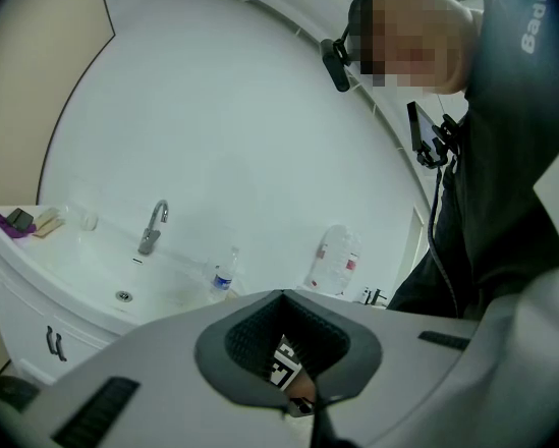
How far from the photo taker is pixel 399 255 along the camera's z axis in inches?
75.14

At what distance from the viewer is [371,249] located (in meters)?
1.458

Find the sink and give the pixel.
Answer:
[89, 262]

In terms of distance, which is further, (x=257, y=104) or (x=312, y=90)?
(x=312, y=90)

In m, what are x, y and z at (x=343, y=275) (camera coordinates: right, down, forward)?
(0.409, 0.333, 0.920)

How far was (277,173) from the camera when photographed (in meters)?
0.884

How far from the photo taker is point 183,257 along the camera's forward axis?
696 mm

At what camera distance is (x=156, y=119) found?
0.546m

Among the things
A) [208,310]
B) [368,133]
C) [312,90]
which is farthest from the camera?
[368,133]

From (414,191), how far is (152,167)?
3300mm

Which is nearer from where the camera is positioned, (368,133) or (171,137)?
(171,137)

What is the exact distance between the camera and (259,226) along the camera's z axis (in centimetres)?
86.9

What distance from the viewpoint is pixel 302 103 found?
908 millimetres

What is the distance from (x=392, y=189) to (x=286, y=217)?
153.6 cm

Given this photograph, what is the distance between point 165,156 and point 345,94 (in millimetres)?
1564

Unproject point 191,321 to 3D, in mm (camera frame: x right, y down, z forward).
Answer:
(-45, 50, 66)

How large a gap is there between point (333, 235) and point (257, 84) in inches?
44.17

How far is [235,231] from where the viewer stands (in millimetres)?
809
